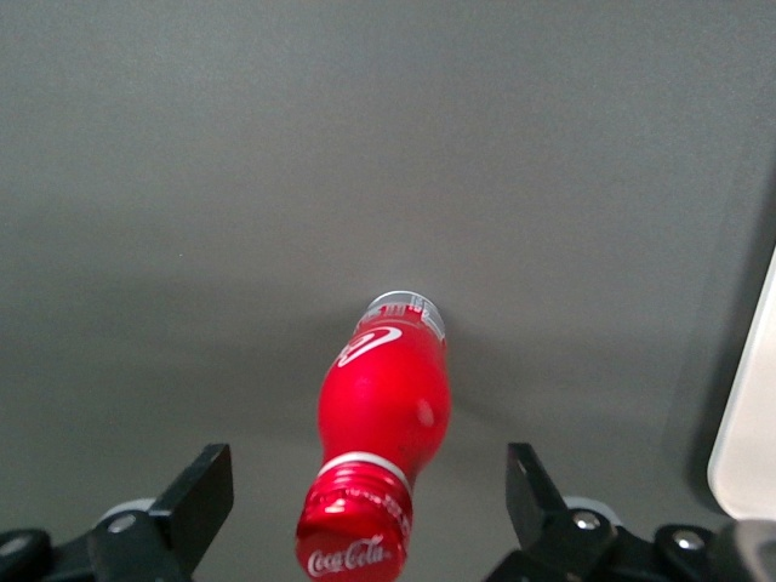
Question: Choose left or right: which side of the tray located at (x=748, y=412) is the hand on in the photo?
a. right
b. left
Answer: b

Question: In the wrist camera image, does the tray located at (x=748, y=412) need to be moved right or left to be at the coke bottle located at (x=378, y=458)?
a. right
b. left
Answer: b

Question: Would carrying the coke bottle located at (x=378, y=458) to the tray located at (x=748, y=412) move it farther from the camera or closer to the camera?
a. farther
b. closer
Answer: a

